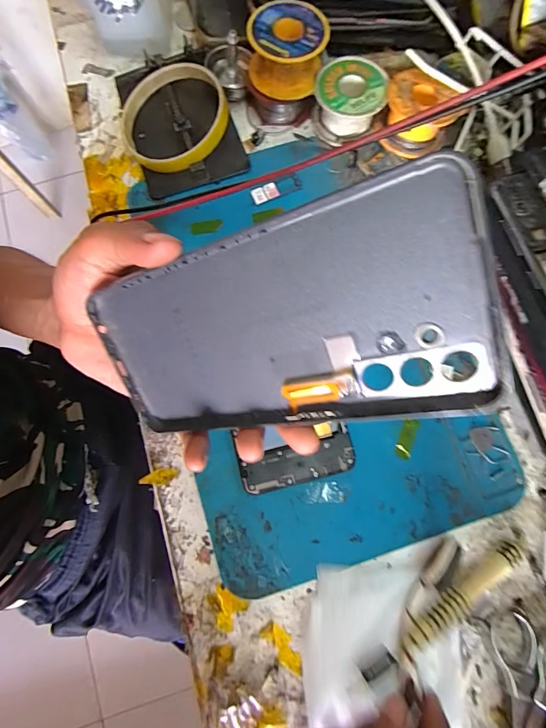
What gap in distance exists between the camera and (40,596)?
426 mm

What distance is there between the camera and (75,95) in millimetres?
309

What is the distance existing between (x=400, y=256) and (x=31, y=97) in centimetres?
172.5

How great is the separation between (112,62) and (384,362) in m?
0.36

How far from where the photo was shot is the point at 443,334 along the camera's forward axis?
0.377 ft

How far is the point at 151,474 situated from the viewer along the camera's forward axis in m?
0.24

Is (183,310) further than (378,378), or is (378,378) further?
(183,310)

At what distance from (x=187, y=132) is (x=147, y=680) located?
1288mm

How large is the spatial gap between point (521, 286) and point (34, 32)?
1.57 metres

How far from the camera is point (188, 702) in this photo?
0.92 metres

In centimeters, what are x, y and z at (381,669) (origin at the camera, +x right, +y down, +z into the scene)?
(5.4, 15.3, 18.7)

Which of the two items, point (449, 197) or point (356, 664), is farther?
point (356, 664)

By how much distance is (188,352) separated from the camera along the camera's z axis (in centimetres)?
16.7

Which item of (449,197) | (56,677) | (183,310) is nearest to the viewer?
(449,197)

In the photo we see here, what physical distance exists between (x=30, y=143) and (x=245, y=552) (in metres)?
1.60

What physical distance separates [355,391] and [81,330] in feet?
0.50

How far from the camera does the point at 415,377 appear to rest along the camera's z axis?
0.13 meters

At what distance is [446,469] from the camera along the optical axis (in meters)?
0.24

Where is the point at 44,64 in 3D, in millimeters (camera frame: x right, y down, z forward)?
(-738, -968, 1209)

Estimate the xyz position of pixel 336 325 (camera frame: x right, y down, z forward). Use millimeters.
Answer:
(22, -14, 130)

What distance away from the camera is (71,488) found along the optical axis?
0.39 meters

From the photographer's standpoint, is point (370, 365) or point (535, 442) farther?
point (535, 442)

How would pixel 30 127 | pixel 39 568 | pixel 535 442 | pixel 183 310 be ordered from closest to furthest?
pixel 183 310
pixel 535 442
pixel 39 568
pixel 30 127
